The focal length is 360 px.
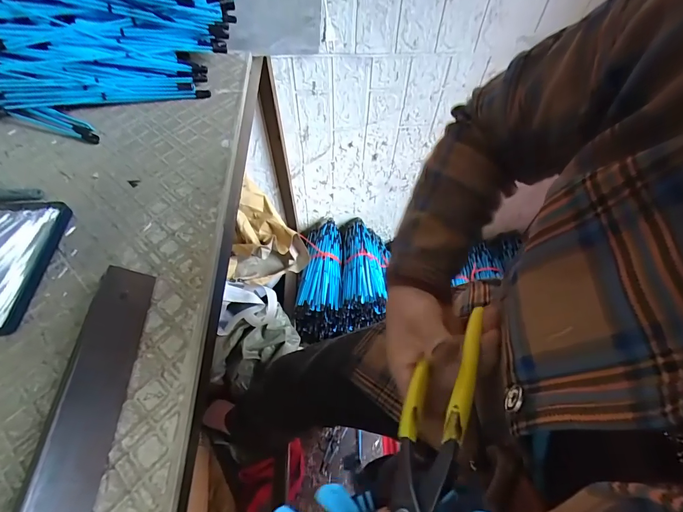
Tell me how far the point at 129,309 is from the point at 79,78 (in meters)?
0.309

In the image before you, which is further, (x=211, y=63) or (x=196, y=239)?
(x=211, y=63)

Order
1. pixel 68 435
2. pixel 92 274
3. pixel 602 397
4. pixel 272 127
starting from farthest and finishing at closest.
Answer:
pixel 272 127 → pixel 92 274 → pixel 68 435 → pixel 602 397

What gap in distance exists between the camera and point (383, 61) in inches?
27.68

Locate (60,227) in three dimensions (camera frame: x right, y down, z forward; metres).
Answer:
(-0.262, -0.027, 0.335)

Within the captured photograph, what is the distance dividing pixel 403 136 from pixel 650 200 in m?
0.750

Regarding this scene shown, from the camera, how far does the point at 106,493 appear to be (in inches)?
8.78

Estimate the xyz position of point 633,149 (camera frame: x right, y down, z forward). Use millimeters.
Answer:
(152, -55, 187)

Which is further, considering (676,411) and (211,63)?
(211,63)

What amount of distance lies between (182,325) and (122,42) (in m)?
0.347

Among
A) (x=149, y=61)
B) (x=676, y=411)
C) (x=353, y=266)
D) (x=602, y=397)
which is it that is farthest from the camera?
(x=353, y=266)

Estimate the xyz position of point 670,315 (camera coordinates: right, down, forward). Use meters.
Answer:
(0.135, 0.024, 0.147)

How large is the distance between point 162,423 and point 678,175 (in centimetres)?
31.4

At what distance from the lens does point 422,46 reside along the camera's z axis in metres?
0.677

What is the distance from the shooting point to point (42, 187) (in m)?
0.363

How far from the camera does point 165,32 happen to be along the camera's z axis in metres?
0.428

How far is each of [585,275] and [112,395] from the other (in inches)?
11.88

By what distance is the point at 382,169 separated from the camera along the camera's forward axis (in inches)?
37.30

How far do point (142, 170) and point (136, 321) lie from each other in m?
0.178

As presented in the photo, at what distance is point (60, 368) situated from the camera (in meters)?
0.265

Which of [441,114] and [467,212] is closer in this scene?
[467,212]

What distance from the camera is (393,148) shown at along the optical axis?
0.886m

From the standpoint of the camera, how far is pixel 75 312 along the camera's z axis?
29.0 cm
